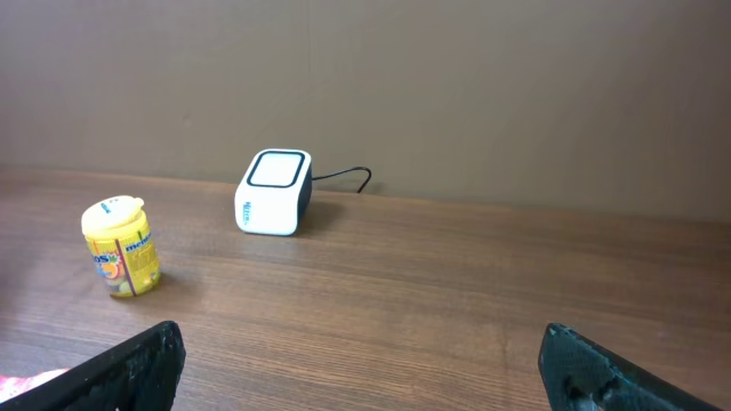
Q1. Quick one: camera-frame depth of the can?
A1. I'd say 362 mm.

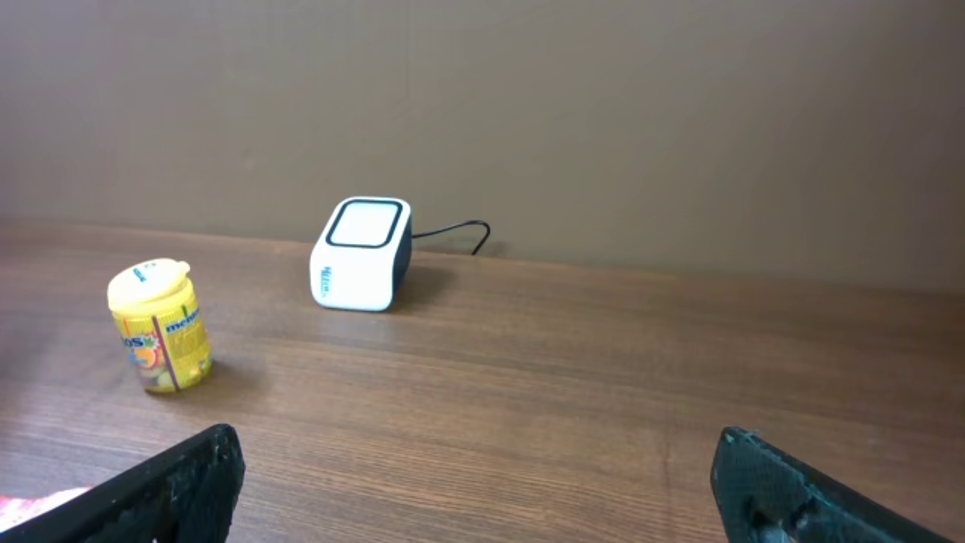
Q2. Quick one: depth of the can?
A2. I'd say 363 mm.

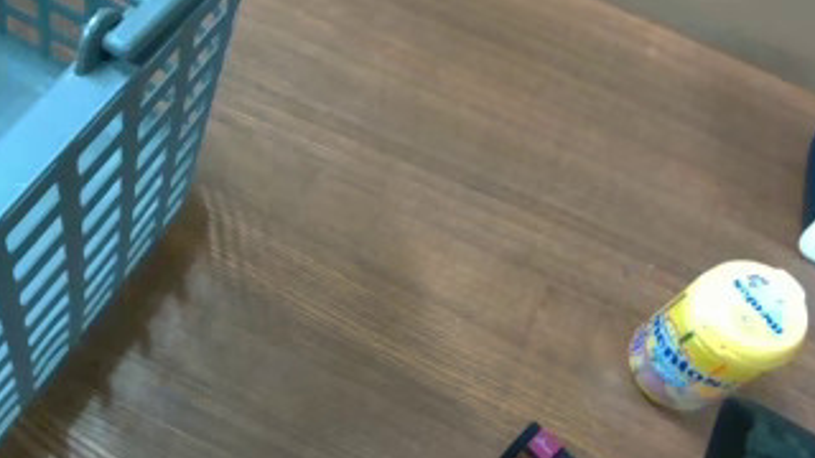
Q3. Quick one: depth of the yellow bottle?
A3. I'd say 425 mm.

